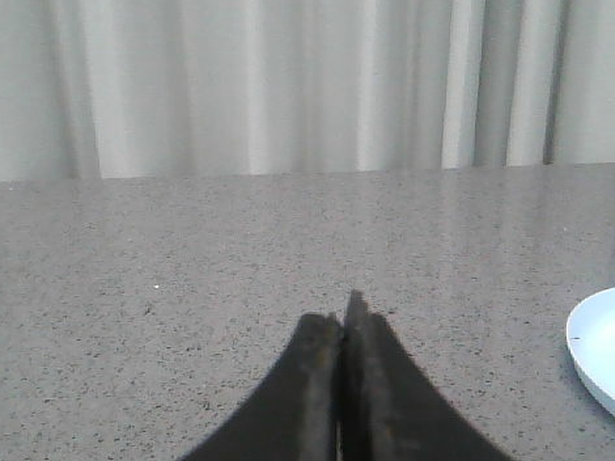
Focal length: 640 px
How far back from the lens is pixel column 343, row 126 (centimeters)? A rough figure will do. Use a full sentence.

The z-distance from the camera to pixel column 343, row 126 is 77 cm.

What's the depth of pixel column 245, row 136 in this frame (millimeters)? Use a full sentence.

The estimated depth of pixel column 245, row 136 from the camera is 764 mm.

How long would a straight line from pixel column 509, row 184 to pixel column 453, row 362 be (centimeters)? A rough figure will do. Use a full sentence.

A string stretched from pixel column 509, row 184 to pixel column 453, row 362 would measure 37 cm.

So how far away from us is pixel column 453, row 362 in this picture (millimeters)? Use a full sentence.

Relative to the camera, pixel column 453, row 362 sits at a depth of 415 mm.

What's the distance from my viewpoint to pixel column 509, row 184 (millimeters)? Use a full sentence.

Pixel column 509, row 184 appears at a camera distance of 732 mm.

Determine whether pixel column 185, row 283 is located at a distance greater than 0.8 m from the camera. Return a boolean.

False

